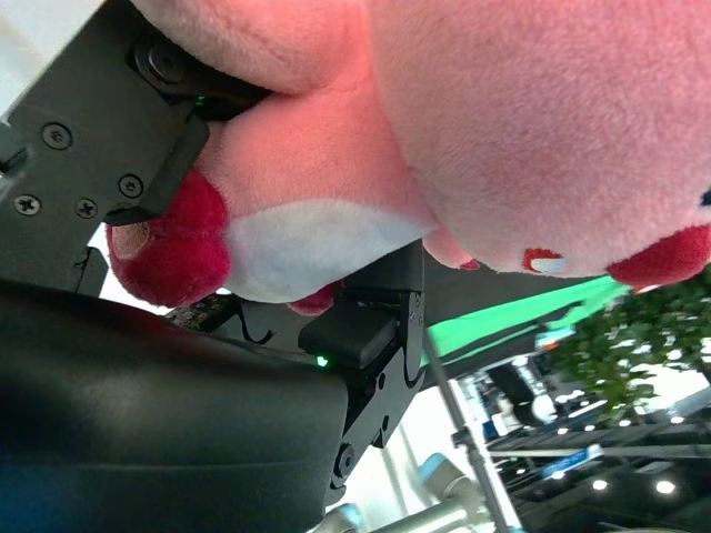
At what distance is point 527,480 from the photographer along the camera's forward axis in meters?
3.566

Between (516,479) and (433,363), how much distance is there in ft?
11.444

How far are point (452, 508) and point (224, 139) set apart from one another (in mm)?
1113

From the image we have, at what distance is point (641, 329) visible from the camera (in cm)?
290.9

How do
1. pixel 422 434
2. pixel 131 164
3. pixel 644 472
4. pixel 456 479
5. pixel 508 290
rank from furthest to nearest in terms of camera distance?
pixel 644 472 → pixel 422 434 → pixel 456 479 → pixel 508 290 → pixel 131 164

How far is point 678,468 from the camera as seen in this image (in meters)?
3.094

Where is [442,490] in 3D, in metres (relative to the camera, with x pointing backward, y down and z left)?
(-1.113, 0.564, -0.215)

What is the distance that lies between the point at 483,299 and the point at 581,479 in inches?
138.45

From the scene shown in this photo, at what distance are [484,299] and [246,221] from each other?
705 millimetres

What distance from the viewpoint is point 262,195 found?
0.083 metres

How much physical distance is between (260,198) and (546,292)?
0.761m

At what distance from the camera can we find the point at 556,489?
11.501 feet

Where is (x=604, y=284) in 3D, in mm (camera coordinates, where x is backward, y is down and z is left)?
(-834, 29, -472)

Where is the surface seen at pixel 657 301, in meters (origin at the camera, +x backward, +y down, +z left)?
(-2.855, 0.209, -1.966)

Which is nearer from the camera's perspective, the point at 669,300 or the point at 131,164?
the point at 131,164

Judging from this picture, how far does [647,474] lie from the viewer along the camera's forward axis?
127.08 inches

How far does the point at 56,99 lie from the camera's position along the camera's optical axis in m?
0.060

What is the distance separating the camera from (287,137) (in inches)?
3.17

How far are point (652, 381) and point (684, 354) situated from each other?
12.56 inches

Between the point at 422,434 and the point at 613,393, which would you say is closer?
the point at 422,434

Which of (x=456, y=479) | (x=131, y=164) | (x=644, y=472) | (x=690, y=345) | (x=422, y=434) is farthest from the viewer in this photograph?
(x=644, y=472)

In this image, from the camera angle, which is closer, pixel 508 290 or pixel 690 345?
pixel 508 290

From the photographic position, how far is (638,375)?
306.3 centimetres
